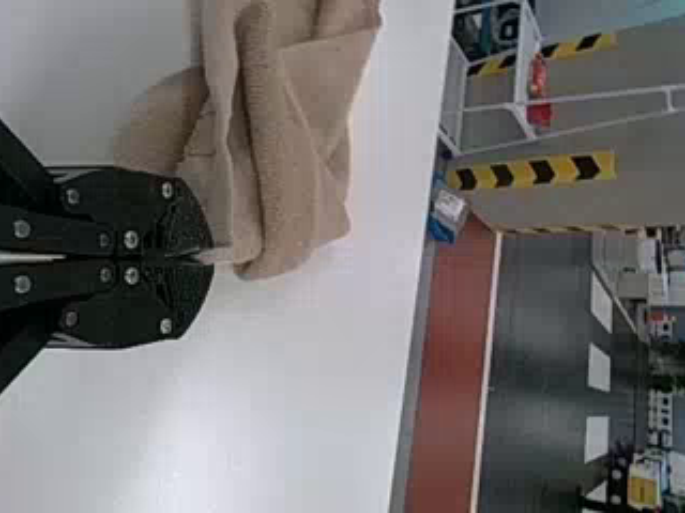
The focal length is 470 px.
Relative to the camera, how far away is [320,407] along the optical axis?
390 mm

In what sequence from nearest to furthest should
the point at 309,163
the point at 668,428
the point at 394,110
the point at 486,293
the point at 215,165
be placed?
the point at 215,165, the point at 309,163, the point at 394,110, the point at 486,293, the point at 668,428

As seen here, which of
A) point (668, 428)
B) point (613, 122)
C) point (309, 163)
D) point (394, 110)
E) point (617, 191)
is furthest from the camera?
point (668, 428)

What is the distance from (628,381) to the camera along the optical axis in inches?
374.92

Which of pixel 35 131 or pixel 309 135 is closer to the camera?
pixel 35 131

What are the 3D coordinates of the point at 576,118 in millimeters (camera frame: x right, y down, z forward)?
(1056, -622, 2021)

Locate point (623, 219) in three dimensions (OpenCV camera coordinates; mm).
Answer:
(1504, -200, 2384)

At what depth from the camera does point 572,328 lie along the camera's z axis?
16.488 feet

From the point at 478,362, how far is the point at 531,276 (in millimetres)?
1281

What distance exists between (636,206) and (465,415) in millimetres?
1443

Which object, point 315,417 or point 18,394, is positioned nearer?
point 18,394

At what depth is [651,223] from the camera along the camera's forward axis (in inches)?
93.65

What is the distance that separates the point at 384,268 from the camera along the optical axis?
47.1 cm

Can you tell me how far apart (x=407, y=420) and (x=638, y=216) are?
1591mm

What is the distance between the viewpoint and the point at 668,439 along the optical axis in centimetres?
1157.2

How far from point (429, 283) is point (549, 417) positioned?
9.083 feet

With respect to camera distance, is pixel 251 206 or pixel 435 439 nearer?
pixel 251 206

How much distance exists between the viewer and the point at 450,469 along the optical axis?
8.042 feet

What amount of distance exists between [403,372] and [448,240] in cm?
183.3

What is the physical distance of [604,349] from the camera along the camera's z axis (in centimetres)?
690.6

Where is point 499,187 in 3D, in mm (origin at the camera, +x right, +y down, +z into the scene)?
(781, -345, 2256)

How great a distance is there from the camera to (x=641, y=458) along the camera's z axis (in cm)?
731.3
